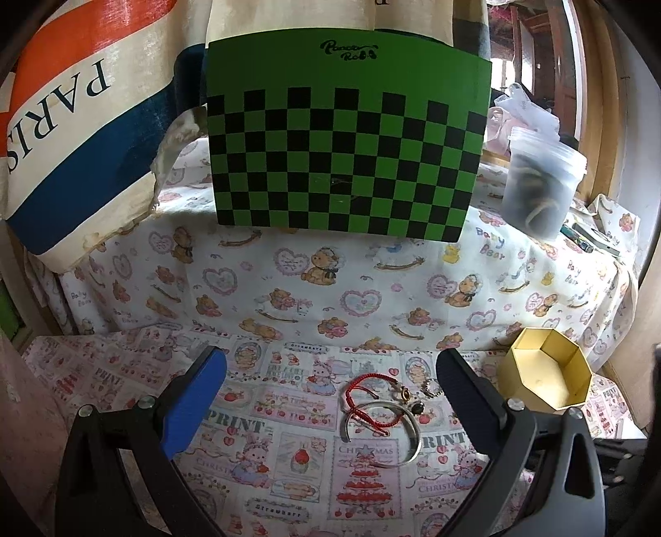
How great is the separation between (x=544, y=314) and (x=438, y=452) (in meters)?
0.210

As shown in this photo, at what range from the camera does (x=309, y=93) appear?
0.376 feet

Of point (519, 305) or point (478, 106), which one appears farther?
point (519, 305)

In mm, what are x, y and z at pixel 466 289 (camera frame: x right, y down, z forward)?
(128, 13, 211)

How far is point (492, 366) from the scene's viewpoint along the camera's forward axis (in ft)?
0.780

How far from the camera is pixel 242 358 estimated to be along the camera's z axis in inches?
9.39

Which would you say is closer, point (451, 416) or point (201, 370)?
point (201, 370)

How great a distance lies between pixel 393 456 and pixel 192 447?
16.4 centimetres

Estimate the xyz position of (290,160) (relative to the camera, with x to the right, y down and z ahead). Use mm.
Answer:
(-23, -69, 140)

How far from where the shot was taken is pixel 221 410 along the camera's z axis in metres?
0.184

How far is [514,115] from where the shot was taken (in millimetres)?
267

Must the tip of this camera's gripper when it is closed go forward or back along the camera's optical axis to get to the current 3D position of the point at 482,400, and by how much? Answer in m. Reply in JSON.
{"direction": "back", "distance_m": 0.064}

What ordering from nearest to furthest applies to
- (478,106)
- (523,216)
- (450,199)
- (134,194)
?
(478,106) < (450,199) < (134,194) < (523,216)

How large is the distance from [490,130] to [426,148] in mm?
303

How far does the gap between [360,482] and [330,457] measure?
0.108ft

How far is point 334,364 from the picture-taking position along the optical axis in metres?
0.242

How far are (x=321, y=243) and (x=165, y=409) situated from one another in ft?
0.522

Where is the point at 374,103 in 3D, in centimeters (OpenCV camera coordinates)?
(2.5, -9.6, 11.6)

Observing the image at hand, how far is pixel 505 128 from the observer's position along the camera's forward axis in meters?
0.274

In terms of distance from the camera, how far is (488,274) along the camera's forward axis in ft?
0.663

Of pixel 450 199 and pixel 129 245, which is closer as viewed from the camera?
pixel 450 199

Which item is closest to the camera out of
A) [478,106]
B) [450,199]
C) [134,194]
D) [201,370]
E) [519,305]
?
[201,370]

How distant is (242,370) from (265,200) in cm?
16.4

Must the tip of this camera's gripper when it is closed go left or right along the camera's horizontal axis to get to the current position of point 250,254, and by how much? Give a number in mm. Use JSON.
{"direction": "left", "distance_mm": 66}

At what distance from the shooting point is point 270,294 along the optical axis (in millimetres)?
229

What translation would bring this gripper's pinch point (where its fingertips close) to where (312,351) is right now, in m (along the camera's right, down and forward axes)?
(-0.017, 0.043, 0.123)

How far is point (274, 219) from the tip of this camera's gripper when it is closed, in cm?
8.8
